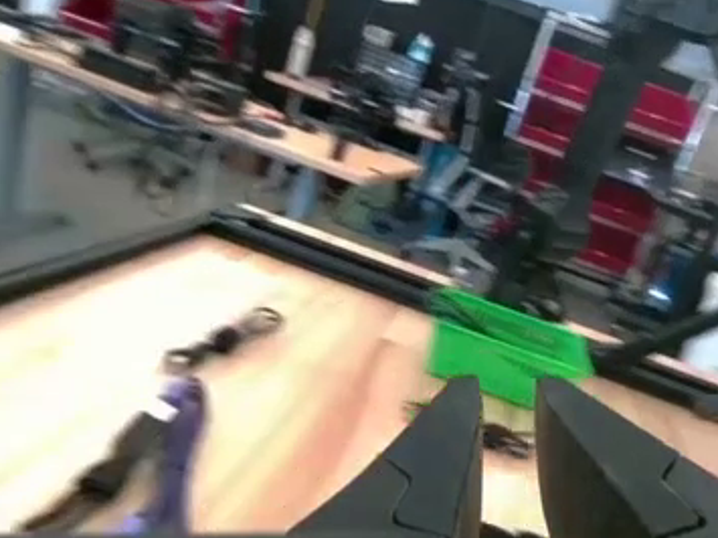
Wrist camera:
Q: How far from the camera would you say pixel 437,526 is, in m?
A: Approximately 0.06 metres
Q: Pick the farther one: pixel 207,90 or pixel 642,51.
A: Pixel 207,90
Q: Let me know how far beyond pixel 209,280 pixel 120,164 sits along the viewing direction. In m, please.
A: Approximately 3.44 metres
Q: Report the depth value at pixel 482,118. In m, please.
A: Approximately 4.14 metres
